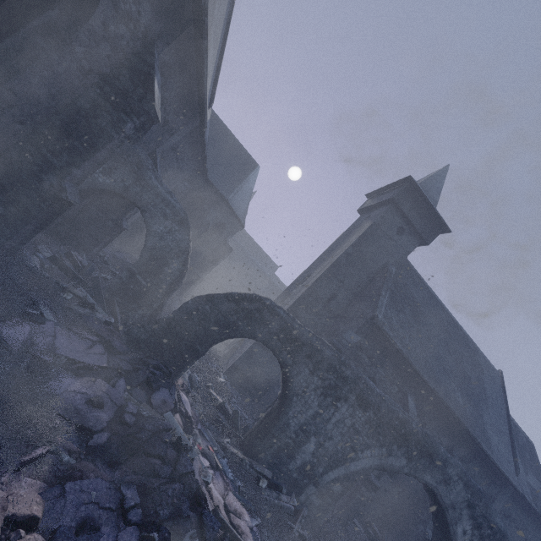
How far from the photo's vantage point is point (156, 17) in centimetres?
579

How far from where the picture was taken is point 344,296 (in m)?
15.3

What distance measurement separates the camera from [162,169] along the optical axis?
43.3 ft

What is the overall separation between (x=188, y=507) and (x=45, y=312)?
4768mm

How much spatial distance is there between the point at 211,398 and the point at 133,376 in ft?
13.7

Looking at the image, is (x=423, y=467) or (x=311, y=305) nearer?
(x=423, y=467)

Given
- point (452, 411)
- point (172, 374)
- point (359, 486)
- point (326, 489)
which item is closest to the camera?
point (172, 374)

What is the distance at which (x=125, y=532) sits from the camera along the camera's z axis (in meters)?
3.26

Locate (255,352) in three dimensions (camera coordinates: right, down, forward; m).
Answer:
(-0.77, 4.26, 14.13)

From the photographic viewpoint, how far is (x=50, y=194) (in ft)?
19.2

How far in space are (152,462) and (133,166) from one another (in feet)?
27.2

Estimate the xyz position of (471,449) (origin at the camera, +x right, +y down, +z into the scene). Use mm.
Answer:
(10675, 9506, 14383)

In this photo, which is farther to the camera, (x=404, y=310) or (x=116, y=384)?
(x=404, y=310)

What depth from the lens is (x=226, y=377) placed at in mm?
13781

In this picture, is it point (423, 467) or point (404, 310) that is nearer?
point (423, 467)

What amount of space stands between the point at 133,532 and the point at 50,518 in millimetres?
988

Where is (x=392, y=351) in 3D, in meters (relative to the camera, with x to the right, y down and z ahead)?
(5.99, 3.96, 13.27)

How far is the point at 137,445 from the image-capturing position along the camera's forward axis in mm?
4367

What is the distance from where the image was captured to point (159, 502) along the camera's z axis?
12.2ft

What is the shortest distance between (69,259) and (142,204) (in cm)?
276

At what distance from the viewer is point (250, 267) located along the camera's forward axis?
1551 inches

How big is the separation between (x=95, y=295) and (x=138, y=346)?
81.6 inches

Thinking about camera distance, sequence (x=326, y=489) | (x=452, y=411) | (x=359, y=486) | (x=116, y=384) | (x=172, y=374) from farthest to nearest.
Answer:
(x=452, y=411), (x=359, y=486), (x=326, y=489), (x=172, y=374), (x=116, y=384)
